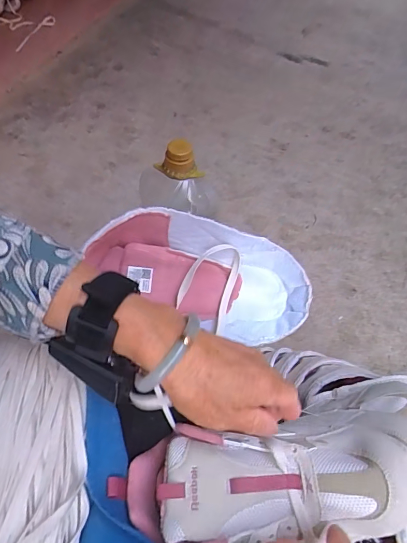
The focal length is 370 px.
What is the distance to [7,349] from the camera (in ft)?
1.113

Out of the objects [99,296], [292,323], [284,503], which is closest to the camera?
[99,296]

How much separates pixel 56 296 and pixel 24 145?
3.430 ft

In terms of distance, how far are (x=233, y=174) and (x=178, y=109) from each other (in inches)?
12.65

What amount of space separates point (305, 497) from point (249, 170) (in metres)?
0.947

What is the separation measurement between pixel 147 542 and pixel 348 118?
1363 millimetres

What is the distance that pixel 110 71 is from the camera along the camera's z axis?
4.460 ft

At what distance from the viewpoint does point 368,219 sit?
3.355ft

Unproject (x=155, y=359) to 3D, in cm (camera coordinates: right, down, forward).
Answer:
(-3.2, 5.8, 24.7)

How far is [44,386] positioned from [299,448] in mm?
226

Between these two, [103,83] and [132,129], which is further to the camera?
[103,83]

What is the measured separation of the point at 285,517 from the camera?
0.939 feet

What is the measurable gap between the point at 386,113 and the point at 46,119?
1162 millimetres

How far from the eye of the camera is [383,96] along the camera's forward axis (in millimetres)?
1366

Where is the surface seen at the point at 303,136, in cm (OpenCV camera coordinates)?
(32.5, -43.9, 121.6)

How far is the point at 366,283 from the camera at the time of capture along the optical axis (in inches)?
35.62

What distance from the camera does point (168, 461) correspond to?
0.316 metres

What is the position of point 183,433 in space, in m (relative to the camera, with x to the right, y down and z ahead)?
(-0.018, 0.144, 0.333)

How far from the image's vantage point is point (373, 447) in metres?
0.305

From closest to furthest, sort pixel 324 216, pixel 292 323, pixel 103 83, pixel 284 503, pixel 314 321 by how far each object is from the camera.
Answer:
pixel 284 503
pixel 292 323
pixel 314 321
pixel 324 216
pixel 103 83

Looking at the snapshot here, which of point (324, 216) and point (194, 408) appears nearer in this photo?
point (194, 408)

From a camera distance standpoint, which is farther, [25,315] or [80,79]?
[80,79]

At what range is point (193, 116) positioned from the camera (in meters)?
1.223
